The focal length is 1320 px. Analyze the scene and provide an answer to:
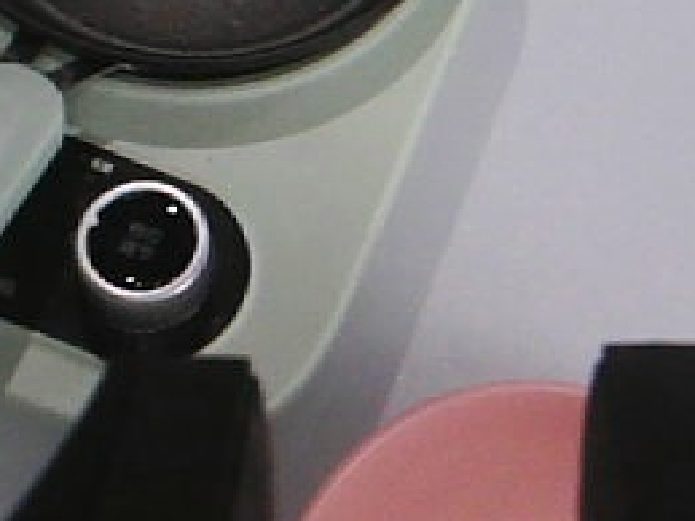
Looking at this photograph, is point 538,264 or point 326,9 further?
point 538,264

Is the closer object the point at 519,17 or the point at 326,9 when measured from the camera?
the point at 326,9

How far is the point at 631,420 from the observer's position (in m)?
0.104

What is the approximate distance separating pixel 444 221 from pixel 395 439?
103 millimetres

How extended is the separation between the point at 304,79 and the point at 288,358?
0.255ft

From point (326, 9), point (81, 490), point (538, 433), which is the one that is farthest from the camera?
point (326, 9)

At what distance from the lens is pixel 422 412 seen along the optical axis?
12.92 inches

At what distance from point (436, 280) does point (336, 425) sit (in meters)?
0.054

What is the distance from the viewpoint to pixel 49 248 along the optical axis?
13.23 inches

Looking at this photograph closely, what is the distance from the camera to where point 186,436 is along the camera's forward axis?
102 mm

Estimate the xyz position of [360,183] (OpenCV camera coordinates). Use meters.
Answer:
(0.004, -0.020, 0.351)

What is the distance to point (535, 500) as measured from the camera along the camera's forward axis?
359 millimetres

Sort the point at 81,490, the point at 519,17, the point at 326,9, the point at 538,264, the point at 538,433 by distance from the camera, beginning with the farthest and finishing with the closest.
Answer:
the point at 519,17
the point at 538,264
the point at 326,9
the point at 538,433
the point at 81,490

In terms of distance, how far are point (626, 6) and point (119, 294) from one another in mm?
222

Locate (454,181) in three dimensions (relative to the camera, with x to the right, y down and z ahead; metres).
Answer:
(0.034, -0.025, 0.419)

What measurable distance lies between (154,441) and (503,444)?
25.2cm

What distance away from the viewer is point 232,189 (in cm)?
34.7

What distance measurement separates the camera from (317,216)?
346mm

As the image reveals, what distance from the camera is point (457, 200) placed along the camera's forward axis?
1.367 feet

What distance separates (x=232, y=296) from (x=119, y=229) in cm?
3.4

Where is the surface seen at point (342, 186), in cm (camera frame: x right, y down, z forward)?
(-0.1, -1.9, 35.0)

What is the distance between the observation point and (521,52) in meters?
0.438

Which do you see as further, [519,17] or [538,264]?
[519,17]
